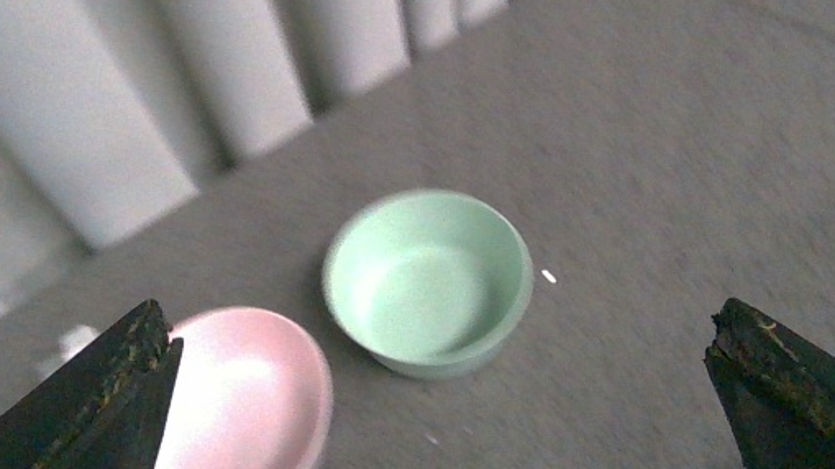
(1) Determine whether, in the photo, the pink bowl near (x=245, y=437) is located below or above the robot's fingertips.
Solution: The pink bowl near (x=245, y=437) appears below the robot's fingertips in the photo.
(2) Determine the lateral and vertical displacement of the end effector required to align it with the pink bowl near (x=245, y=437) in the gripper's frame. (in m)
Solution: It's 0.08 m left and 0.25 m down.
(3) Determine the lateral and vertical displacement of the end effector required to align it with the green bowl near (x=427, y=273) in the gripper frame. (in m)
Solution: You'd move 0.03 m right and 0.21 m down.
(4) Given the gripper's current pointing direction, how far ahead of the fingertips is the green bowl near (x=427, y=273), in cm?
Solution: Roughly 27 cm.
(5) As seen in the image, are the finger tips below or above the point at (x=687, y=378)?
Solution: The finger tips appear above the point at (x=687, y=378) in the image.
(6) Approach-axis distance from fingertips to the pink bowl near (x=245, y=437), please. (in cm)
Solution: Looks like 17 cm.
